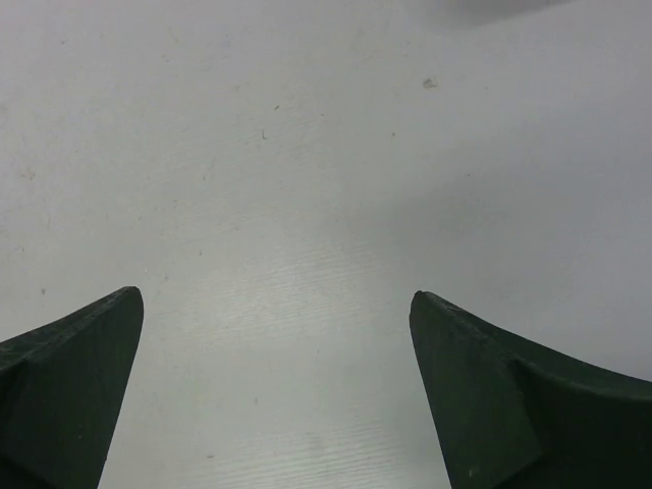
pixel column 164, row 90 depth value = 413 millimetres
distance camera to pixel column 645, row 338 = 306 millimetres
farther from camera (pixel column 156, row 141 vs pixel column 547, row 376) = Pixel column 156, row 141
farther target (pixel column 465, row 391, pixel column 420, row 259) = Pixel column 420, row 259
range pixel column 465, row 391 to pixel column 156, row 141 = 376 millimetres
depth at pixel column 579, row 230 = 327 millimetres
